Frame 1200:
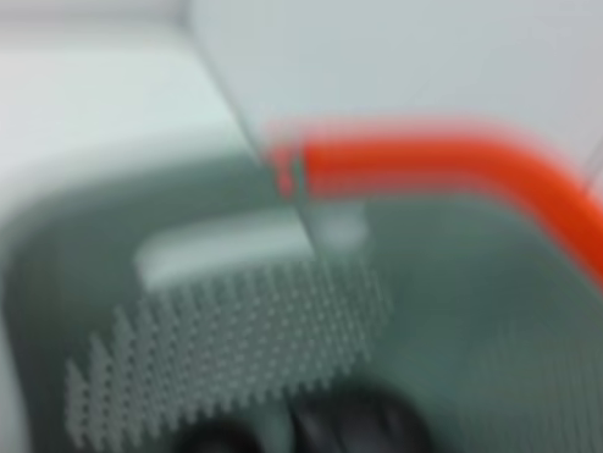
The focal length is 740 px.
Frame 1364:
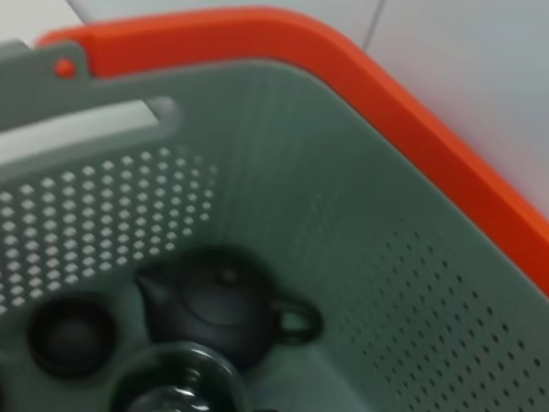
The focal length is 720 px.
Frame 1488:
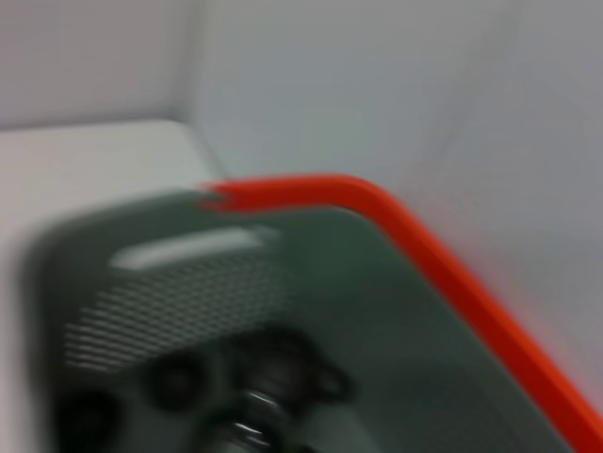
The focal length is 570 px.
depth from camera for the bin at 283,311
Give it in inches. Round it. 20 inches
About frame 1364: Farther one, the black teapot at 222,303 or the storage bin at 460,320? the black teapot
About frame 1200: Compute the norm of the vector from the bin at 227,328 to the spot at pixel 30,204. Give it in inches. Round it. 5 inches
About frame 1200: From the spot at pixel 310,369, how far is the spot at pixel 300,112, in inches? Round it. 8 inches
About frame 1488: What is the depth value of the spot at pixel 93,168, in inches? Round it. 25 inches
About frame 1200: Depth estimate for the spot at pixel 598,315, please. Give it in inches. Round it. 13 inches
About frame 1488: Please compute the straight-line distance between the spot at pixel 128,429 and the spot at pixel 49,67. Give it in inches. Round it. 16 inches
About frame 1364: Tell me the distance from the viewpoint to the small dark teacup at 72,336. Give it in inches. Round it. 16 inches
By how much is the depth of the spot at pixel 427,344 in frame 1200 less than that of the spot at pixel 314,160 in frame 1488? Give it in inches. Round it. 4 inches
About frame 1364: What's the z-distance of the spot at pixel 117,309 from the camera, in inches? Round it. 17 inches
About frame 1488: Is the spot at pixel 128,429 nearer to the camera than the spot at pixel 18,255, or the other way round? the spot at pixel 18,255
